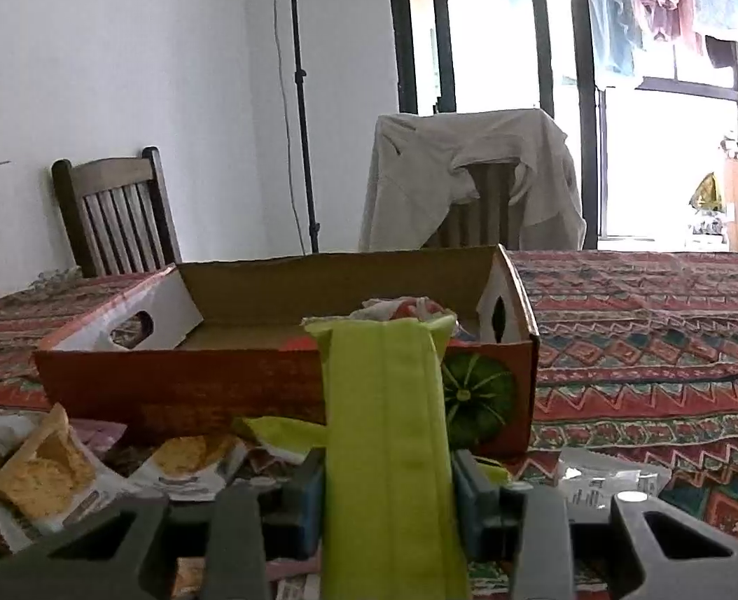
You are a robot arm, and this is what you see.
How far does pixel (x=451, y=52) lie from the point of view of this shot in inches? 75.3
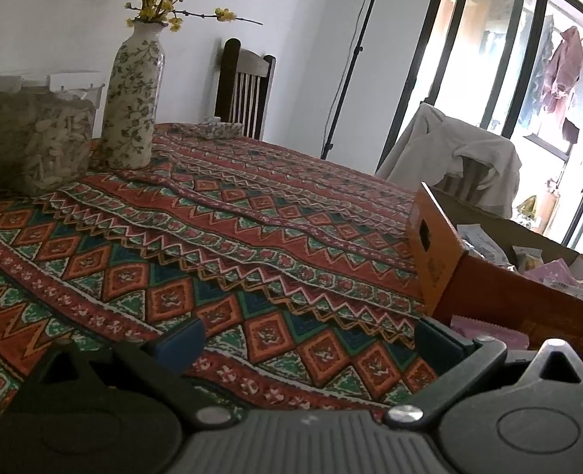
How far does pixel (x=466, y=253) lie from the point of view of this shot in inches? 8.8
